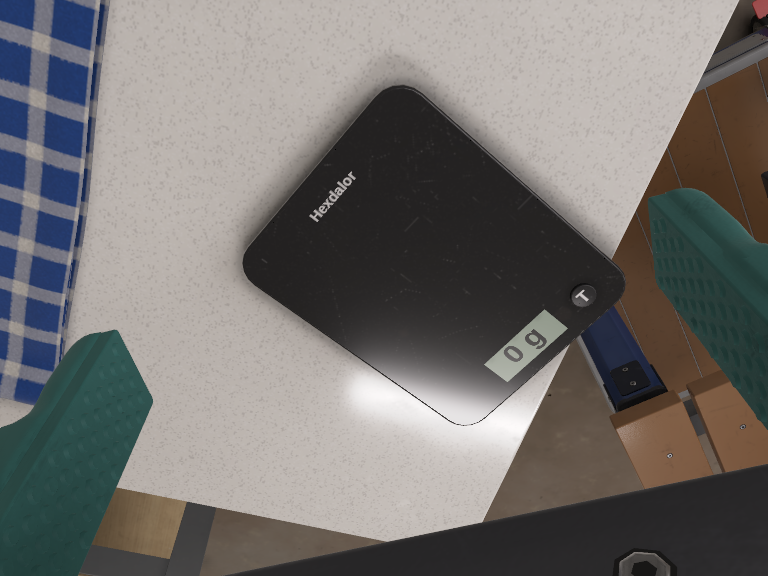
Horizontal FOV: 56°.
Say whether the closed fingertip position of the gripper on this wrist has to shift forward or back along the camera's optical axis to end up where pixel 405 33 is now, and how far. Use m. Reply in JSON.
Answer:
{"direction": "forward", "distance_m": 0.283}

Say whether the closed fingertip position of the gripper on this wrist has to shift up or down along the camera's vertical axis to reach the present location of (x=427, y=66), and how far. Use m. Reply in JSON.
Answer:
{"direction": "up", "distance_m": 0.139}

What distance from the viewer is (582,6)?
430mm

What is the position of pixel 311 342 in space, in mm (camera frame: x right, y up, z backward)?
(-53, -40, -536)

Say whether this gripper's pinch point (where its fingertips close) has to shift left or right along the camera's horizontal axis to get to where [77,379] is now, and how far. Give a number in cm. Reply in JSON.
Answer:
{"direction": "left", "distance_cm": 5.8}

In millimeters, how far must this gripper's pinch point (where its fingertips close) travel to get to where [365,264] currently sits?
335

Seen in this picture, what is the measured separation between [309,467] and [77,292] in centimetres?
22.5

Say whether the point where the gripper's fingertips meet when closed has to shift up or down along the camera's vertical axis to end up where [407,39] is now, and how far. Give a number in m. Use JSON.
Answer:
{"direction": "up", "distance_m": 0.153}

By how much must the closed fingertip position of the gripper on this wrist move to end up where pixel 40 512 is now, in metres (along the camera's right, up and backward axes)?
(-0.054, -0.032, 0.038)

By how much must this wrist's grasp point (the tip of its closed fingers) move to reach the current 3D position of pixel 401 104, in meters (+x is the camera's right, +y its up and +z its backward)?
(0.011, 0.114, -0.284)

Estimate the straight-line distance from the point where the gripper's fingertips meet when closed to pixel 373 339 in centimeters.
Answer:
36.3

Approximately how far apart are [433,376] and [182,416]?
0.199m

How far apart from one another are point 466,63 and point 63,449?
1.229 feet

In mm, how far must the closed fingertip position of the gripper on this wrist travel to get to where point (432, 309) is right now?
353

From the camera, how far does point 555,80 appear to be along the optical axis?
1.476ft

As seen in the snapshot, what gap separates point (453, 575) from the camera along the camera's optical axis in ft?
0.198

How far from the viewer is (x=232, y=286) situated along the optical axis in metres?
0.513

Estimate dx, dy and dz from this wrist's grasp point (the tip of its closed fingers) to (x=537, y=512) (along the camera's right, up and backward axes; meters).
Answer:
(0.014, -0.016, 0.089)

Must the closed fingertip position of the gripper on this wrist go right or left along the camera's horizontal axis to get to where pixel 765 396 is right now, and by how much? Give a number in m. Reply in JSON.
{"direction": "right", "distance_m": 0.055}

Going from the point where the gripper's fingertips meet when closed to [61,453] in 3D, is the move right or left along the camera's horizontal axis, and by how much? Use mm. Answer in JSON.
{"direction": "left", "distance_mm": 55}
